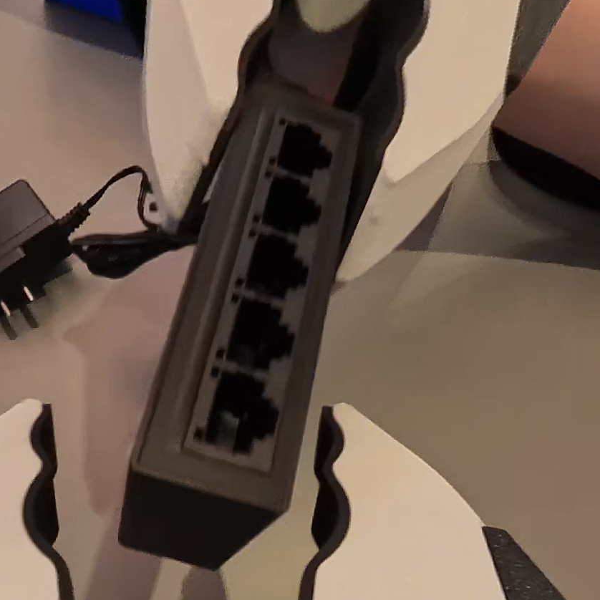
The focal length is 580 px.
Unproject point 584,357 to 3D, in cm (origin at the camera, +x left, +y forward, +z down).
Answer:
(-13.9, 32.2, 3.5)

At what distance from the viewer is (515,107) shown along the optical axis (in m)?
0.333

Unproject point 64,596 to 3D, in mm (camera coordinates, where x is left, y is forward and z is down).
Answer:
(31, 66, 39)

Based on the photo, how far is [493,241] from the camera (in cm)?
35.4

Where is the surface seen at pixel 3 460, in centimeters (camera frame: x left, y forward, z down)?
(5.2, 9.2, 2.8)

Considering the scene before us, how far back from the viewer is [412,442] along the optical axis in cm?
27.8

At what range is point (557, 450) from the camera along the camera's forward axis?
0.950ft

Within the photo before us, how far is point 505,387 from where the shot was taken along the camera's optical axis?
30.4 centimetres

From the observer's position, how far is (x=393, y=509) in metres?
0.093

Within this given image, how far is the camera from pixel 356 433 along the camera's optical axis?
0.377ft

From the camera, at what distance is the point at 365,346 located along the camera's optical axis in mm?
303

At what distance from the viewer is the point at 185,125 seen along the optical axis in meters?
0.117
